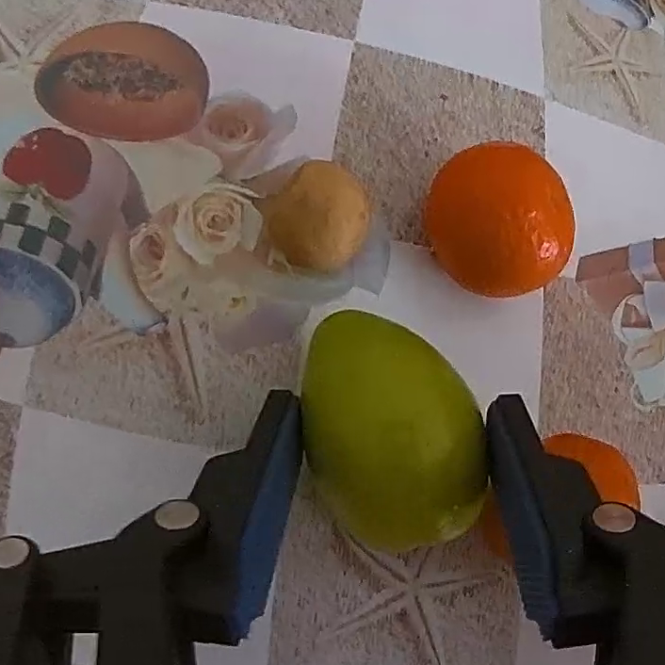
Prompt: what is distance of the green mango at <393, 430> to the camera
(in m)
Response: Looks like 0.10 metres.

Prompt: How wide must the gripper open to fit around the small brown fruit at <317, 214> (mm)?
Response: My estimate is 25 millimetres.

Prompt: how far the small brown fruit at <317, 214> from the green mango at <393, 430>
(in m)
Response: Approximately 0.05 metres.

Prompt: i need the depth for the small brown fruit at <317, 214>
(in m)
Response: Close to 0.13 metres.

